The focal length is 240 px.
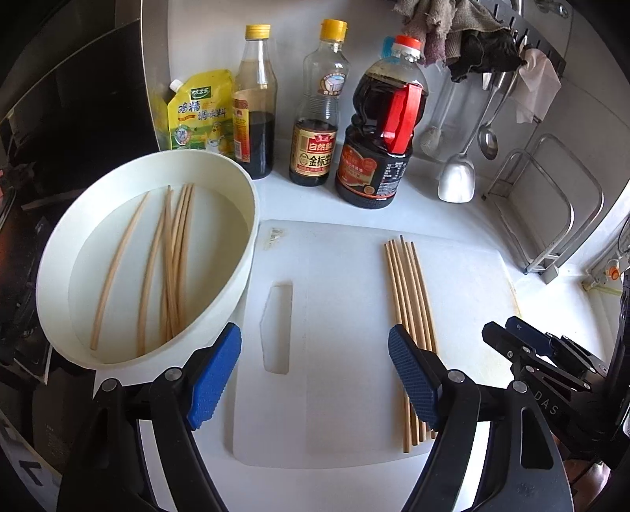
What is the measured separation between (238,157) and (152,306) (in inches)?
9.73

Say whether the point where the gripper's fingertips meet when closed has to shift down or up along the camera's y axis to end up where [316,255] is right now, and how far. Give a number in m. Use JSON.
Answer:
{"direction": "up", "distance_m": 0.044}

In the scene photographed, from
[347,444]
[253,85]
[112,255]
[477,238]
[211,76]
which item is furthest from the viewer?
[477,238]

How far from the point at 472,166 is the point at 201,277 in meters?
0.478

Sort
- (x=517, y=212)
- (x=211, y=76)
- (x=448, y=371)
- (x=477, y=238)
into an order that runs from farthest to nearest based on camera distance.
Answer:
(x=517, y=212) > (x=477, y=238) > (x=211, y=76) > (x=448, y=371)

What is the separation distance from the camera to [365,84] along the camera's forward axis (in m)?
0.229

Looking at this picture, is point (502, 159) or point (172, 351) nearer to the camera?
point (172, 351)

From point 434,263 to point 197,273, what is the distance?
28.6 cm

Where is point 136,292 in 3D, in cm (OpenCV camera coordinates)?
(-19.0, 3.1, 20.3)

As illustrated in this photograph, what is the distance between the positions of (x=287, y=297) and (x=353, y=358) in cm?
8.9

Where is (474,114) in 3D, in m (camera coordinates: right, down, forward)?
(0.309, -0.290, 0.324)

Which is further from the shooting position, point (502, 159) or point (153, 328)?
point (502, 159)

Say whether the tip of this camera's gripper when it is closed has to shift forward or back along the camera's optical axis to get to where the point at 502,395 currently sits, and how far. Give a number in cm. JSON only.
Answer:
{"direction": "back", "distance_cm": 7.2}

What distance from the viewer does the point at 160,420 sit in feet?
0.157

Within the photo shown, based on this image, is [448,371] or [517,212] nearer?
[448,371]

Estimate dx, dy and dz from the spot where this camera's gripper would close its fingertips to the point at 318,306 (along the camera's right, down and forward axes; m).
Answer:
(0.003, 0.008, 0.109)

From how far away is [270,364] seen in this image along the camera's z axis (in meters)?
0.202

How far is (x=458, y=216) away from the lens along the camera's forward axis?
38.9 cm

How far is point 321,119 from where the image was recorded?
0.285 m

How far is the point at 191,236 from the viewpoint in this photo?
0.253 meters

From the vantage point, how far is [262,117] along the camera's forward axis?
0.281 meters

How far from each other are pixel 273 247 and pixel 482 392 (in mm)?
248

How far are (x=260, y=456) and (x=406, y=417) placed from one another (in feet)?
0.440

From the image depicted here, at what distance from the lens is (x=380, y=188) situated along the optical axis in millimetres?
323

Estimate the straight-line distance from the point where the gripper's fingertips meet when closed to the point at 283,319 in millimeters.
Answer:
105

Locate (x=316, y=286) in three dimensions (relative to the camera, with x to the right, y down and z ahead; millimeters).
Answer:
(2, 24, 252)

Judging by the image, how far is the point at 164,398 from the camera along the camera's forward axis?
0.057 meters
